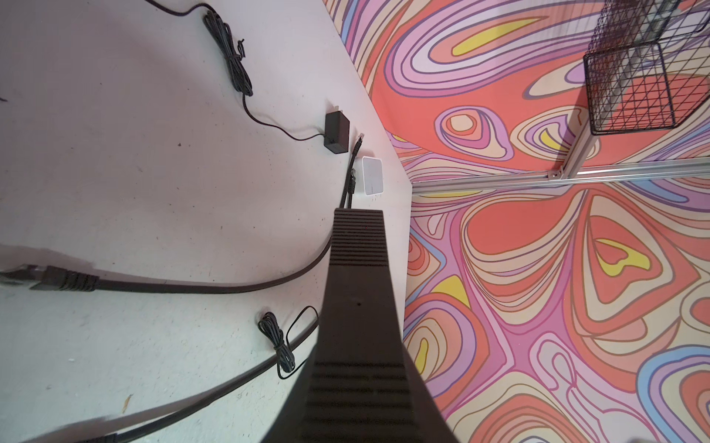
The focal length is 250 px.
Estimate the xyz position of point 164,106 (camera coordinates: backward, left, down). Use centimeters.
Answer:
(-18.6, 14.5, -7.8)

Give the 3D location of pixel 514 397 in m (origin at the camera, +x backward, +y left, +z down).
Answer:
(-0.615, -0.390, 0.419)

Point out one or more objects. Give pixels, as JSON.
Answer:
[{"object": "black flat cable", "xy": [215, 289]}]

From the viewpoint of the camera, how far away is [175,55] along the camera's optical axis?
0.634 feet

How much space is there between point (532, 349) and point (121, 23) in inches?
34.65

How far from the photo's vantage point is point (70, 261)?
142 millimetres

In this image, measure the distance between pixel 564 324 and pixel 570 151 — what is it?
0.418 meters

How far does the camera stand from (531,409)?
0.595 meters

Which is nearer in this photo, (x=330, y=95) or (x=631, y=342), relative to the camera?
(x=330, y=95)

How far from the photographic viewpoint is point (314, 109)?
0.359 m

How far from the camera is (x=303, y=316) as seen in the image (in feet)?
1.063

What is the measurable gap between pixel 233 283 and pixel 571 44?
2.105 feet

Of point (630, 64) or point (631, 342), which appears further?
point (631, 342)

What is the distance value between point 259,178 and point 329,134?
146mm

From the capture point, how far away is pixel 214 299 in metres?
0.218

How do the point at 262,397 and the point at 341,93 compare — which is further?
the point at 341,93

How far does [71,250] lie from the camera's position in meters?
0.142

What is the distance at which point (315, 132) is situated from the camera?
1.180 feet
